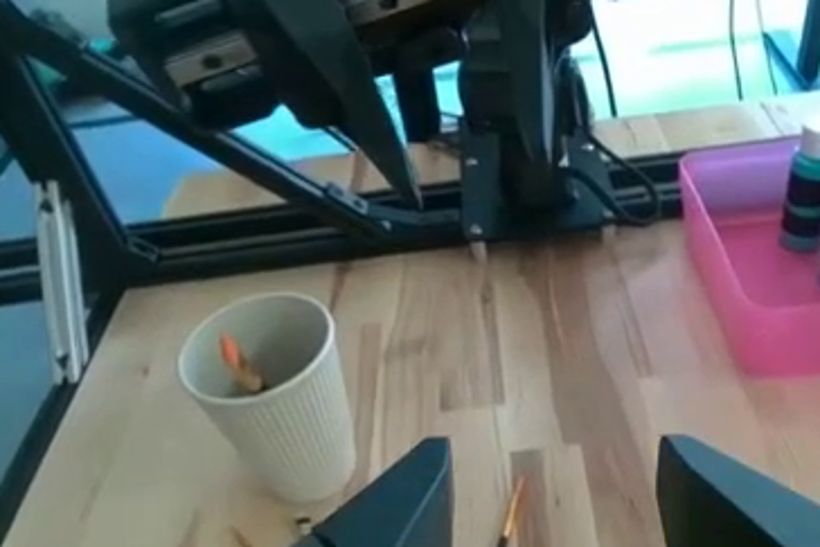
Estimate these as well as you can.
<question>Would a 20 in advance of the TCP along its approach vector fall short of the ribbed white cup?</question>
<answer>no</answer>
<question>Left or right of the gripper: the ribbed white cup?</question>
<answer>left</answer>
